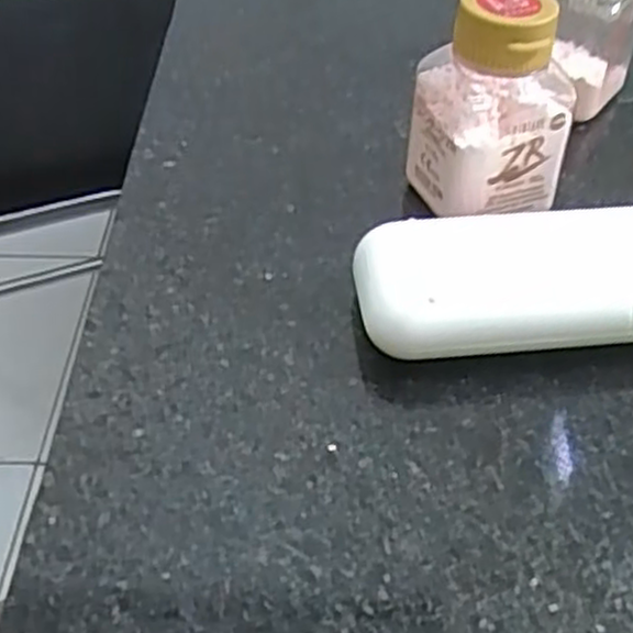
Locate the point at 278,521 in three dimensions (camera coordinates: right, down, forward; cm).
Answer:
(-0.9, 4.9, 20.8)

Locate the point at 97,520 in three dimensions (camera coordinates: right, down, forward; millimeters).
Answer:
(-51, 48, 208)

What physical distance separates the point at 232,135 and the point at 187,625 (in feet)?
0.613

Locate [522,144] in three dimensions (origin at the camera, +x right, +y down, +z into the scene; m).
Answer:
(0.063, -0.053, 0.259)

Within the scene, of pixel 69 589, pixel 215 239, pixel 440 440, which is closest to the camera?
pixel 69 589

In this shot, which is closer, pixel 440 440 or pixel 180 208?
pixel 440 440

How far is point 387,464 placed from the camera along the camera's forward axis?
0.219 metres

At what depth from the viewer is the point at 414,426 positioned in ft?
0.746

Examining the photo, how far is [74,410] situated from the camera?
0.229 metres

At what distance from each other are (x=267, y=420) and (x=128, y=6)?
3.440 ft

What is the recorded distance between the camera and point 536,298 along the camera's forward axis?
0.232 metres

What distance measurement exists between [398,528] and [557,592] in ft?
0.127

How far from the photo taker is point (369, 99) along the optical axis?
34.2 cm

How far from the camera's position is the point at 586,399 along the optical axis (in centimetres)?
23.4

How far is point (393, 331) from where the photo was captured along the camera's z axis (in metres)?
0.234

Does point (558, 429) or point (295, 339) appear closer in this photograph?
point (558, 429)

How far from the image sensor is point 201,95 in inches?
13.49

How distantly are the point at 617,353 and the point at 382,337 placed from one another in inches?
2.69

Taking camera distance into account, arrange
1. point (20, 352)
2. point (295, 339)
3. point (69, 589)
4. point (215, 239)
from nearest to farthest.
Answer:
1. point (69, 589)
2. point (295, 339)
3. point (215, 239)
4. point (20, 352)

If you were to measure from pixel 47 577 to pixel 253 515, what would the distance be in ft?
0.155

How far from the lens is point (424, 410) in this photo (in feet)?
0.759

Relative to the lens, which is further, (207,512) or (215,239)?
(215,239)

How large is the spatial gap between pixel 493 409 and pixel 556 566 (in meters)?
0.046
